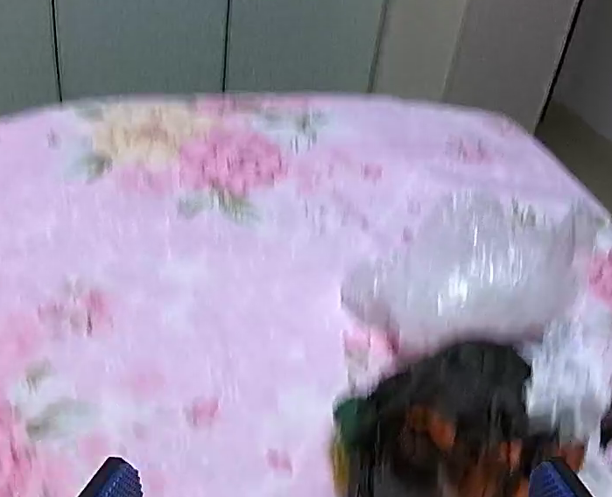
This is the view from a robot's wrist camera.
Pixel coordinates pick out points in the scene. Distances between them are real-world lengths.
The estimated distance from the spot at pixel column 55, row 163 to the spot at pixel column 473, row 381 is 32.7cm.
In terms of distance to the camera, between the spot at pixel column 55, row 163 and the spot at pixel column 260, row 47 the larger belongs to the spot at pixel column 260, row 47.
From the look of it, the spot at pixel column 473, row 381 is 15.6cm from the camera.
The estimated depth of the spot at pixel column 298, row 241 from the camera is 32.9cm.
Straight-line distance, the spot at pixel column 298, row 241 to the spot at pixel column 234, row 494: 16.6cm.
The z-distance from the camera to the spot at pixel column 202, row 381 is 24.3cm.
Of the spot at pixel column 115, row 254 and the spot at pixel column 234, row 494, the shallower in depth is the spot at pixel column 234, row 494.
